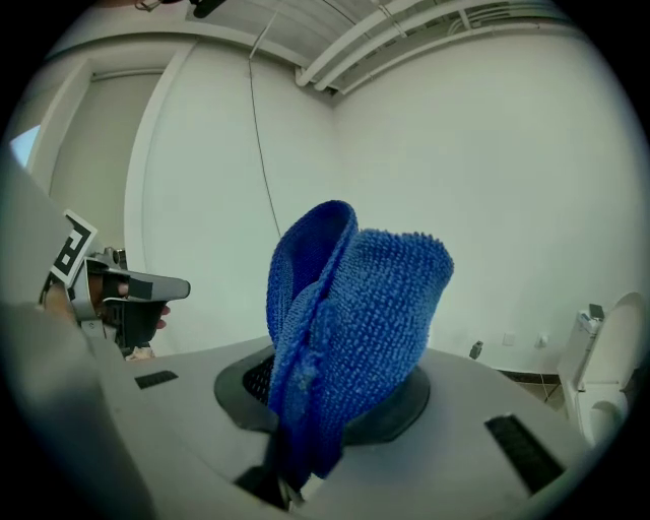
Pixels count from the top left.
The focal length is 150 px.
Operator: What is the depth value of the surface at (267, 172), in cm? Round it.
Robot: 86 centimeters
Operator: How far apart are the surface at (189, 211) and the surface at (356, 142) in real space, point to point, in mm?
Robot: 1397 millimeters
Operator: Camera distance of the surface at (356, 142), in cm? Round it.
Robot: 119 centimeters
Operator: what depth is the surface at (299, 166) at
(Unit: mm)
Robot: 1030 millimeters
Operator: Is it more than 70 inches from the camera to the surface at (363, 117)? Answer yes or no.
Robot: No
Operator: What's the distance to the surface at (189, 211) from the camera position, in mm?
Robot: 568 millimeters
